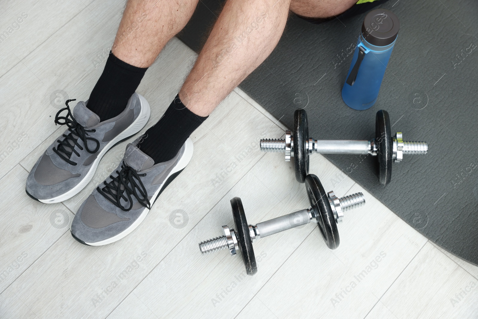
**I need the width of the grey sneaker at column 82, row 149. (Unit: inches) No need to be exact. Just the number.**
5

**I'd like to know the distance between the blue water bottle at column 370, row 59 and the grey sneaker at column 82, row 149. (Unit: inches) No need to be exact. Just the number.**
23

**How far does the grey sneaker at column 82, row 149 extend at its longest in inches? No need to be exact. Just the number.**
12

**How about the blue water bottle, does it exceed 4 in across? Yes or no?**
No

